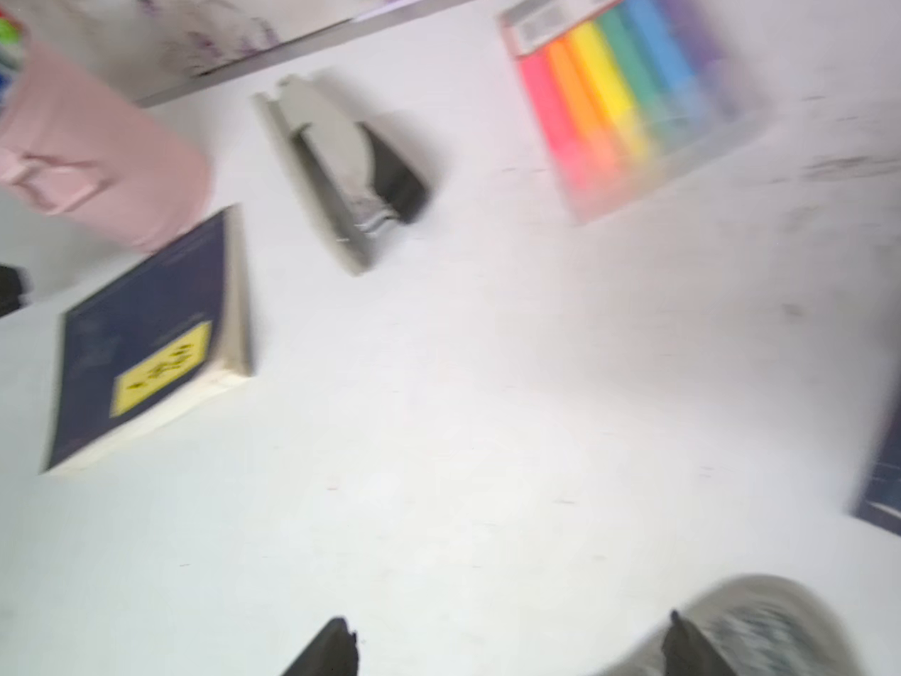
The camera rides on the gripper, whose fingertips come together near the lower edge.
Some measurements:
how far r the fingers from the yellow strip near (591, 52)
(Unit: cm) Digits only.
26
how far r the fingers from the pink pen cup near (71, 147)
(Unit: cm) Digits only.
37
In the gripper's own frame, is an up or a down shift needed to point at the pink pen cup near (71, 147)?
up
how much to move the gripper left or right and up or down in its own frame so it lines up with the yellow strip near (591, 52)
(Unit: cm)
right: 5, up: 12
